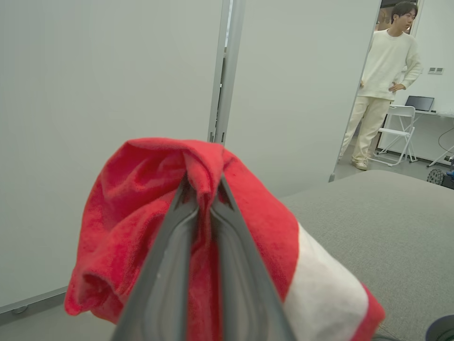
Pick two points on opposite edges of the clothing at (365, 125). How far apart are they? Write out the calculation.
Real size ≈ 72.1 cm
Endpoints: (354, 161), (374, 97)
Size in the image = √((374 - 354)² + (161 - 97)²) = 67 px
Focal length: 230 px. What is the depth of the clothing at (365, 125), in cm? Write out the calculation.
Depth = focal length × real size / size in the image = 230 × 72.1 / 67 = 247.5 cm
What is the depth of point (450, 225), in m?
0.566
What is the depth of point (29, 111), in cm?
45.7
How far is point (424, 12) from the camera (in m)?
2.897
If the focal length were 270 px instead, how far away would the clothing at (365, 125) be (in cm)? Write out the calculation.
Depth = focal length × real size / size in the image = 270 × 72.1 / 67 = 290.6 cm
